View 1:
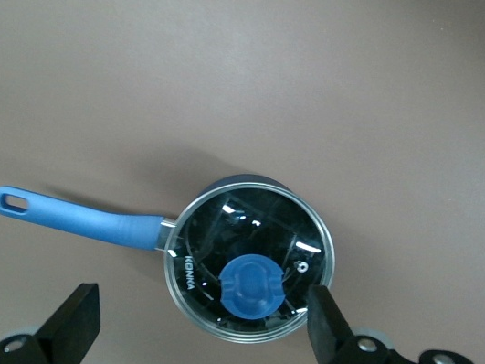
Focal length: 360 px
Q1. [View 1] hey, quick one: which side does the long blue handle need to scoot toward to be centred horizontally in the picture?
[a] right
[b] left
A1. a

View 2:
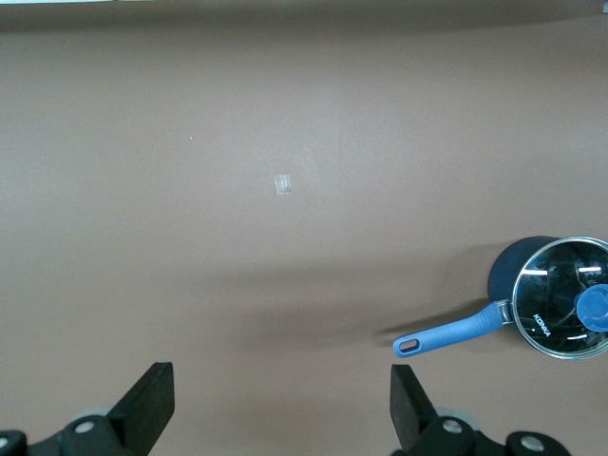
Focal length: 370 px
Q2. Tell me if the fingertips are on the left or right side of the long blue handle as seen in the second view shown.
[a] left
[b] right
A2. a

